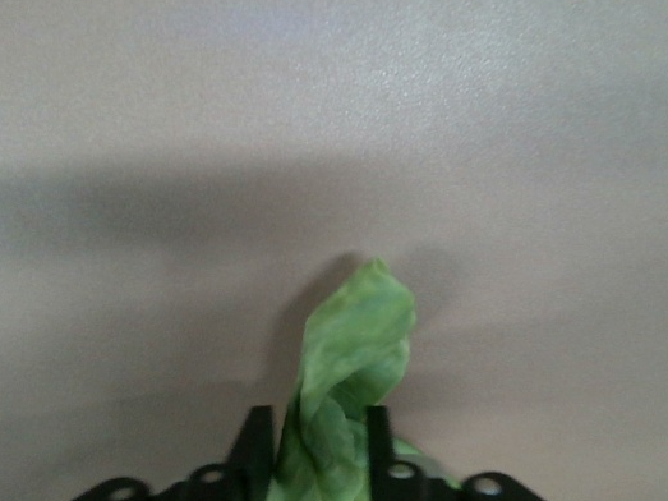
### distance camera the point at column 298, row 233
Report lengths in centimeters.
15.9

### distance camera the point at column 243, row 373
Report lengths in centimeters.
16.9

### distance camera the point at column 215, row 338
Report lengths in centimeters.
16.6

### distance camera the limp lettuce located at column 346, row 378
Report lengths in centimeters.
15.2

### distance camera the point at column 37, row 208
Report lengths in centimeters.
15.4

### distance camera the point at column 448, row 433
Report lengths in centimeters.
17.9

